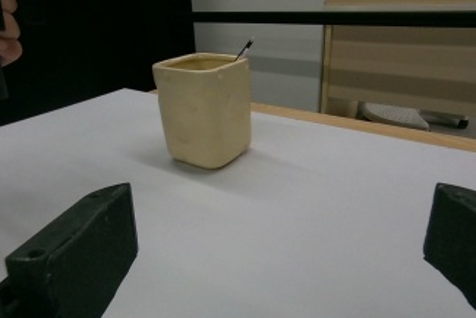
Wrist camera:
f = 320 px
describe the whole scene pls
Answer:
A pale yellow, squarish cup stands on a white surface, with a thin dark-tipped item poking out of its top. Two dark jaws show at the lower left and right edges, and part of a hand is visible at the upper left. Behind the table are a black area on the left and a grey and wood-toned background on the right.
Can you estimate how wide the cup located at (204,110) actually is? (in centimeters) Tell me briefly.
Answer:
9.9 centimetres wide.
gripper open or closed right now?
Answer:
Open, jaws wide apart
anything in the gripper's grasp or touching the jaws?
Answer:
Nothing
